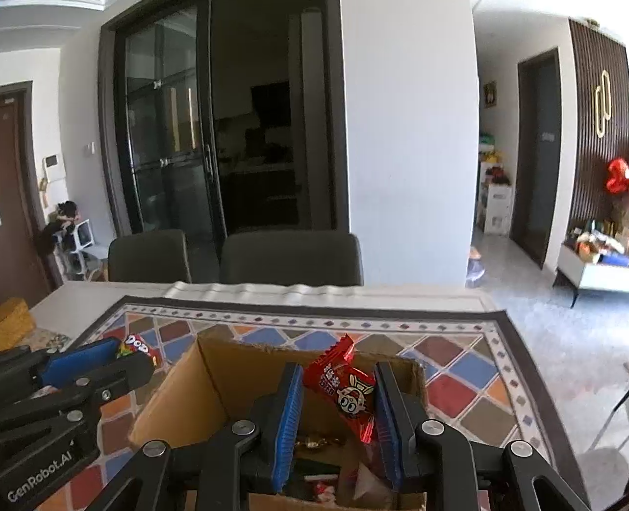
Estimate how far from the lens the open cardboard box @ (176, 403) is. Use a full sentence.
The distance between the camera and the open cardboard box @ (176, 403) comes out to 24.8 centimetres.

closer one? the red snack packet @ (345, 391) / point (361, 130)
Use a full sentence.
The red snack packet @ (345, 391) and point (361, 130) differ in depth, and the closer of them is the red snack packet @ (345, 391).

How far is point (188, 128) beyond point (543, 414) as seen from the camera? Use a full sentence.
Relative to point (543, 414), point (188, 128) is further back by 123.6 centimetres.

